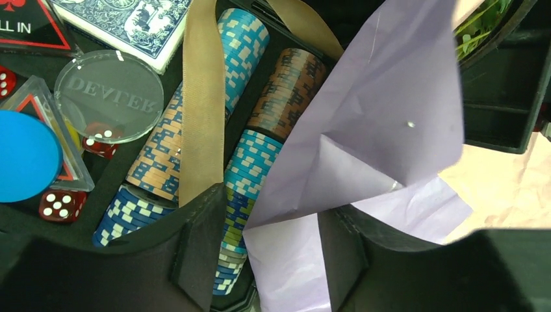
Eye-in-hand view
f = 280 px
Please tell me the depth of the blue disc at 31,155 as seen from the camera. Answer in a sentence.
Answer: The blue disc at 31,155 appears at a camera distance of 152 mm.
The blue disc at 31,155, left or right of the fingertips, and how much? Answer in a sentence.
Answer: For the fingers to line up with the blue disc at 31,155, the hand should shift 131 mm to the left.
